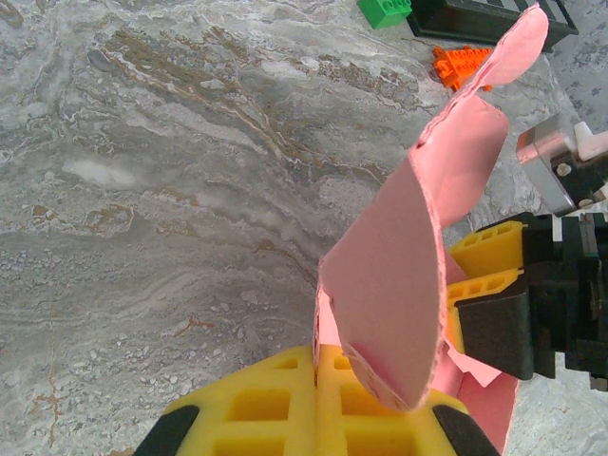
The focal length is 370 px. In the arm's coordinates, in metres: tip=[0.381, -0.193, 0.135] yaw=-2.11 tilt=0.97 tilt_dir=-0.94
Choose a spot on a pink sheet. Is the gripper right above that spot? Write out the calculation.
Pink sheet: at (385, 275)
Spot straight below the gripper: (199, 381)
Offset right in the picture ~ -0.009 m (as if seen from straight overhead; perspective puts the point's pixel right of the landing spot)
Offset up in the picture ~ 0.012 m
Picture right, in the arm's axes = (cos(yaw), sin(yaw)) = (cos(-2.11), sin(-2.11)) = (-0.513, -0.858)
Picture up, in the arm's axes = (-sin(yaw), cos(yaw)) = (0.858, -0.513)
Move = offset right * picture right + offset up * picture up = -0.009 * (-0.513, -0.858) + 0.012 * (0.858, -0.513) = (0.015, 0.002) m
Target = tip + move = (0.381, -0.193) + (0.015, 0.002) = (0.396, -0.191) m
Distance to move = sqrt(0.015**2 + 0.002**2) = 0.015 m
Lined up (within 0.02 m)? 0.015 < 0.02, so yes
